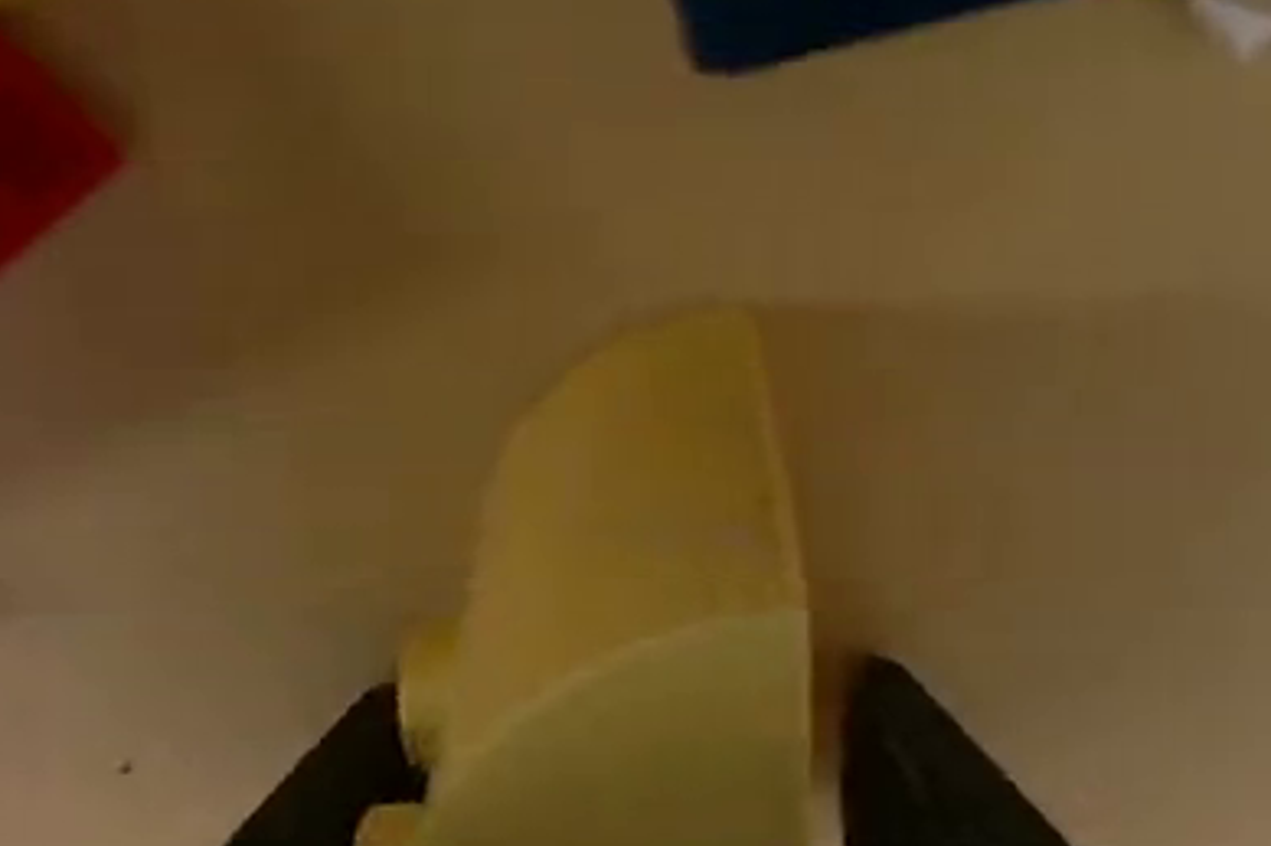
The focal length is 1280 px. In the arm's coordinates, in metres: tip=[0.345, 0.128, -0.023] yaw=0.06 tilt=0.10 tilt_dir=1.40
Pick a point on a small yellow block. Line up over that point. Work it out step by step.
Small yellow block: at (632, 821)
Going straight down, the gripper lands at: (632, 740)
Offset right in the picture ≈ -0.001 m
Offset up in the picture ≈ 0.017 m (as if seen from straight overhead; perspective puts the point's pixel below the landing spot)
Picture right, in the arm's axes = (cos(yaw), sin(yaw)) = (cos(0.06), sin(0.06)) = (0.998, 0.060)
Picture up, in the arm's axes = (-sin(yaw), cos(yaw)) = (-0.060, 0.998)
Move = offset right * picture right + offset up * picture up = -0.001 * (0.998, 0.060) + 0.017 * (-0.060, 0.998) = (-0.002, 0.017) m
Goal = tip + move = (0.345, 0.128) + (-0.002, 0.017) = (0.343, 0.145) m
Distance to move = sqrt((-0.002)^2 + 0.017^2) = 0.017 m
Lined up before moving (within 0.02 m)? 0.017 < 0.02, so yes
